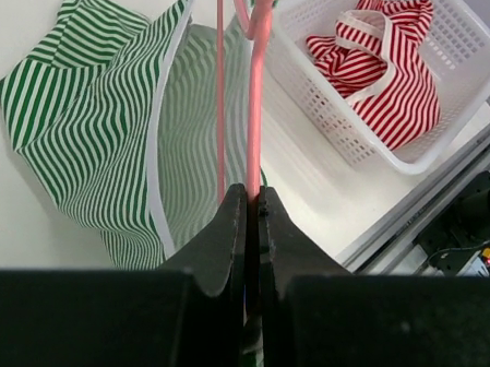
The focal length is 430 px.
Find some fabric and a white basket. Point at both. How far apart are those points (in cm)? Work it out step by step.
Fabric: at (371, 60), depth ≈ 58.7 cm
White basket: at (468, 62), depth ≈ 69.0 cm
Offset across the image ≈ 18.7 cm
Depth offset = 69.0 - 58.7 = 10.3 cm
Straight-line distance = sqrt(offset across the image^2 + depth offset^2) = sqrt(18.7^2 + 10.3^2) = 21.3 cm
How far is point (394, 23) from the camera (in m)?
0.576
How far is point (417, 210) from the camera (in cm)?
59.7
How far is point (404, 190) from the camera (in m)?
0.601
